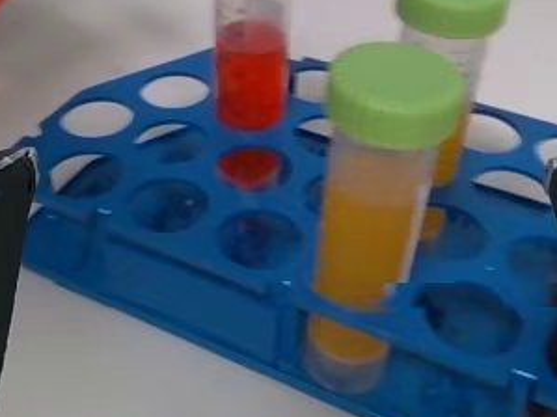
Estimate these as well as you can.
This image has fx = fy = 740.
Question: Let me check the distance from pixel 211,269 to pixel 136,203.
(A) 4.3 cm (B) 2.2 cm (C) 1.1 cm
Answer: (A) 4.3 cm

Question: How far is pixel 297,164 from me, looking through this camera?
(A) 27.8 cm (B) 10.4 cm (C) 17.0 cm
Answer: (A) 27.8 cm

Question: camera to pixel 420,213 longer than camera to pixel 475,216?
(A) Yes (B) No
Answer: (B) No

